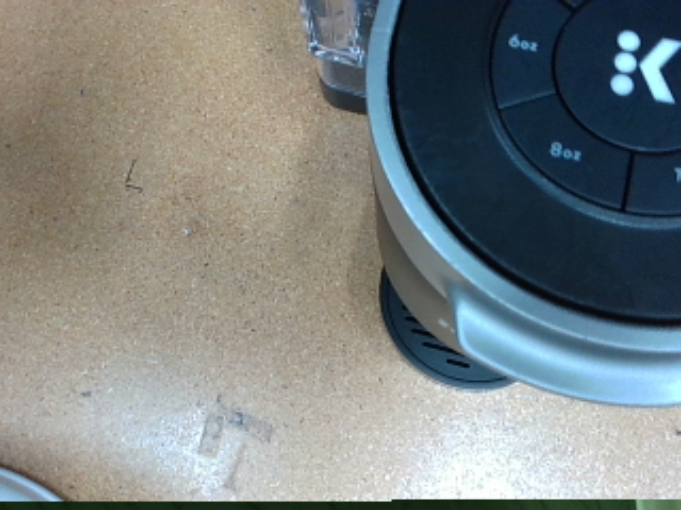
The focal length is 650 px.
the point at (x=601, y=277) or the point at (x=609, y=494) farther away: the point at (x=609, y=494)
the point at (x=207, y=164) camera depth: 0.47 metres
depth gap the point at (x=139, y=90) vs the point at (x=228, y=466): 0.06 metres
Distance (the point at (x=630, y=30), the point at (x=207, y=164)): 0.37 metres
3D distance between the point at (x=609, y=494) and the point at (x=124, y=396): 0.32 metres
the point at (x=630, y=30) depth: 0.14 metres
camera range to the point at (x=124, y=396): 0.44 metres
